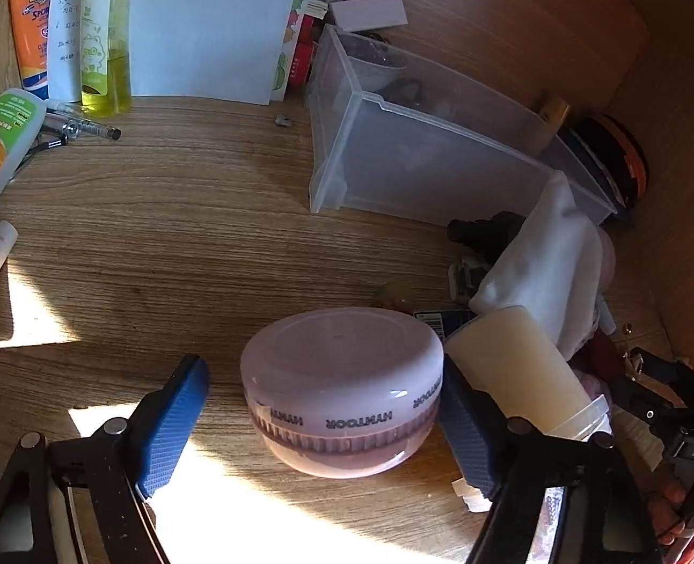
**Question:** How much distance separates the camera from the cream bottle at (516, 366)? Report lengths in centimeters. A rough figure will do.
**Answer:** Roughly 10 cm

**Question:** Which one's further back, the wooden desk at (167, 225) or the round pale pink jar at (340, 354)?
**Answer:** The wooden desk

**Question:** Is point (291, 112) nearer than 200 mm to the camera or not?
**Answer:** No

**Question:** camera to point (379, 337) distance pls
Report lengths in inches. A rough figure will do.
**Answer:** Roughly 4 in

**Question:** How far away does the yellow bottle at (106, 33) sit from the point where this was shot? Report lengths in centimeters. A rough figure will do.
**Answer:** Roughly 13 cm

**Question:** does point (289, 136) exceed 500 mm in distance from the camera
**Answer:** No

